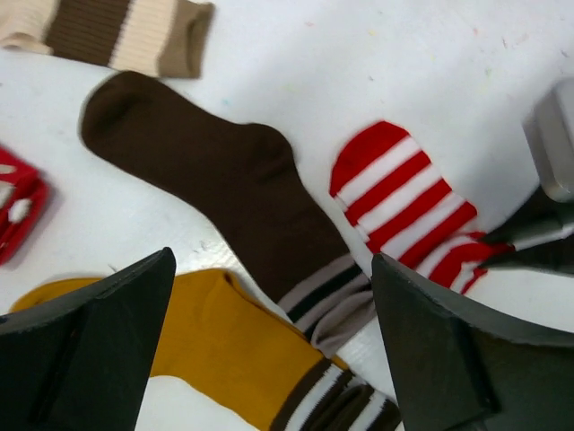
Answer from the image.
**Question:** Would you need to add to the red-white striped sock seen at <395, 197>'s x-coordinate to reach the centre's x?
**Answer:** No

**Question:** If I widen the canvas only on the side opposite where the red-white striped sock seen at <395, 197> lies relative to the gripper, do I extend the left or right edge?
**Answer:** Left

